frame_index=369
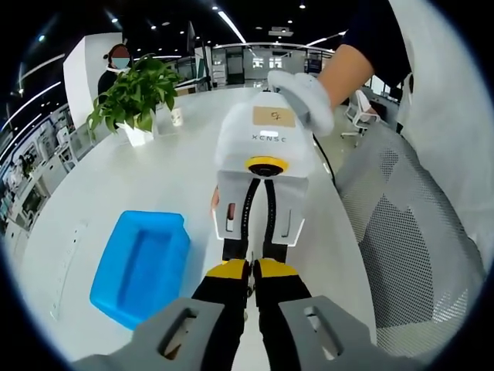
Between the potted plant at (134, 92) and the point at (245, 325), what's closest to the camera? the point at (245, 325)
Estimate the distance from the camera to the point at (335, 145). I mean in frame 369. 80.2in
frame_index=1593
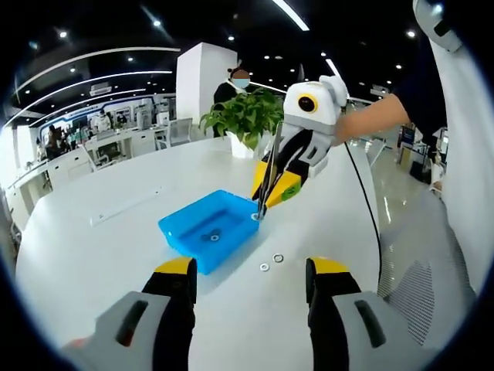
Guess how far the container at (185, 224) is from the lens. 11.9in
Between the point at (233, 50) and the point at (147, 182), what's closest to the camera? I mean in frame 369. the point at (147, 182)
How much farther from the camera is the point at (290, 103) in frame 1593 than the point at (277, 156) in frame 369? 4.0in
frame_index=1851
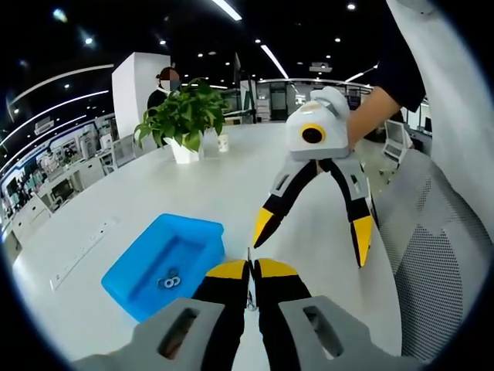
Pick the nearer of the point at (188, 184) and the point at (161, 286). the point at (161, 286)
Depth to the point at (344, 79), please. 163.4in
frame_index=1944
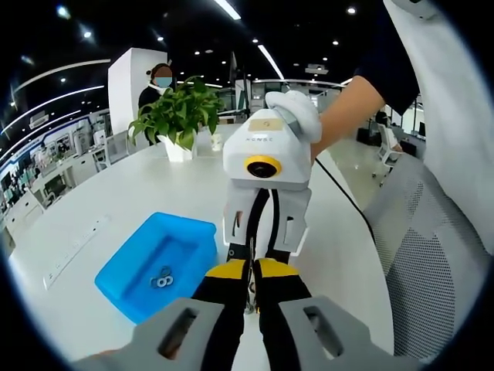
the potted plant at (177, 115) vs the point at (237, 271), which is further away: the potted plant at (177, 115)
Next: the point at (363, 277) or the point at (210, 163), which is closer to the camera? the point at (363, 277)
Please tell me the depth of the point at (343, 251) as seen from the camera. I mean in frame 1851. 8.1in
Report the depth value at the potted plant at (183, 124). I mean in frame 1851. 20.5in
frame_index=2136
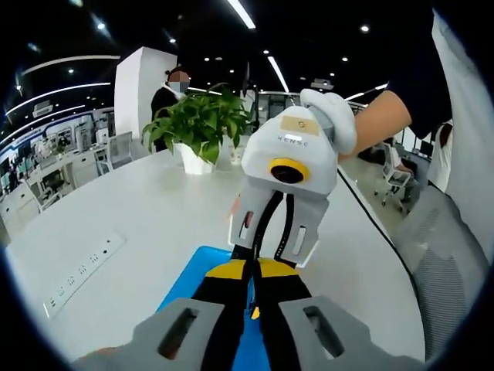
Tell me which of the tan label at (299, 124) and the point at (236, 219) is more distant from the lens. the point at (236, 219)
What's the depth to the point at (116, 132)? 96.5in
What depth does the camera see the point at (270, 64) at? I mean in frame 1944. 166.5in
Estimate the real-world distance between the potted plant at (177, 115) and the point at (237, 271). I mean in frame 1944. 21.8in
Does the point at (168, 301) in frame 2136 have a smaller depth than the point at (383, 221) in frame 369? yep
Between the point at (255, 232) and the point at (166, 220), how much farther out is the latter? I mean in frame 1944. 3.0in
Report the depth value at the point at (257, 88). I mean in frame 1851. 196.9in
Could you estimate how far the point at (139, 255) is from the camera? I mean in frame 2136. 9.1in
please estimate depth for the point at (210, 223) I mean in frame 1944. 8.5in
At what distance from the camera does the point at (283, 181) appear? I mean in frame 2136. 4.4in
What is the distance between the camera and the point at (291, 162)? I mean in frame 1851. 8.5in
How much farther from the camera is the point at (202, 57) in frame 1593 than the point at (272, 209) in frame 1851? 86.1in
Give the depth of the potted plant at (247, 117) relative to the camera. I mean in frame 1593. 23.2in
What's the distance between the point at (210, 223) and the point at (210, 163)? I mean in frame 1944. 16.2in
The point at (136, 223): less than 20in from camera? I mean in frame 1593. yep
